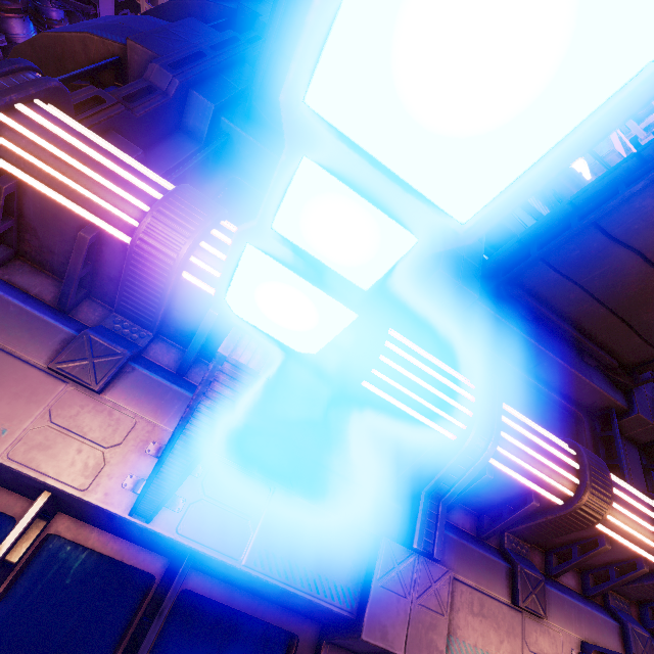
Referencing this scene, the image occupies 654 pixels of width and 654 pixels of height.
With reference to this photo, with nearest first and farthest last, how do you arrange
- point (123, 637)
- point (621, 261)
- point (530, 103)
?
point (530, 103), point (123, 637), point (621, 261)

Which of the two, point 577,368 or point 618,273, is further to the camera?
point 577,368

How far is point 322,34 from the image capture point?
29 centimetres

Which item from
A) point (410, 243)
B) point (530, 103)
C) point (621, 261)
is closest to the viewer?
point (530, 103)

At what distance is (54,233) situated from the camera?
2764mm

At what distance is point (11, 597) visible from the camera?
2.47 metres

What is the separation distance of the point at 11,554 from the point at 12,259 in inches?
94.4

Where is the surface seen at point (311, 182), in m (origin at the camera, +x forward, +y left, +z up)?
(0.42, 0.02, 0.19)

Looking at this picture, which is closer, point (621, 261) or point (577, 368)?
point (621, 261)

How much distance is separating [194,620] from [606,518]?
14.4 ft

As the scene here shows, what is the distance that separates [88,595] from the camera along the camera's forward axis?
8.70 feet

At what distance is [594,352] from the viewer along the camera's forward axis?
6.35m

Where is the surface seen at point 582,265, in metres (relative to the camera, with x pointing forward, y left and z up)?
(5.50, -4.31, 1.04)

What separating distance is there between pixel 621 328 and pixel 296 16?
24.4 ft

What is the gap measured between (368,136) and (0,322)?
342cm

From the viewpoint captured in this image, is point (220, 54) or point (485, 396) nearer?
point (485, 396)

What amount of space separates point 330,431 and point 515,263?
453cm

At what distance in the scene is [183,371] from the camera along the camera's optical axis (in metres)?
3.07

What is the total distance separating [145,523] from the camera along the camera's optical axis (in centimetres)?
245

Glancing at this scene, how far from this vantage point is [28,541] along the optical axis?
2.46 m

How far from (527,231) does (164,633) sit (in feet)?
22.4

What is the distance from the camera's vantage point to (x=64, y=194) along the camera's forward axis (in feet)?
8.38

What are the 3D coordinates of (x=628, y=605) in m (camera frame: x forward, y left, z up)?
(4.34, -4.00, -3.69)
